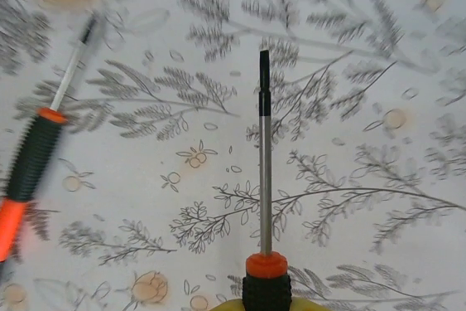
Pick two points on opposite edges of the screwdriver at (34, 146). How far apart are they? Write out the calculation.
True span ~ 1.4 cm
Endpoints: (21, 141), (51, 153)
Apparent span = sqrt((51 - 21)**2 + (153 - 141)**2) = 32 px
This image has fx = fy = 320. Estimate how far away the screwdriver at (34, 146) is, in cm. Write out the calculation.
Depth = focal length * true span / apparent span = 320 * 1.4 / 32 = 14.0 cm
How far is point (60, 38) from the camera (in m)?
0.155
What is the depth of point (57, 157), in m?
0.159
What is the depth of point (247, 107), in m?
0.153
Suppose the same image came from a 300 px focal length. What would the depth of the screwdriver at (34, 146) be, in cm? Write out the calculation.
Depth = focal length * true span / apparent span = 300 * 1.4 / 32 = 13.1 cm
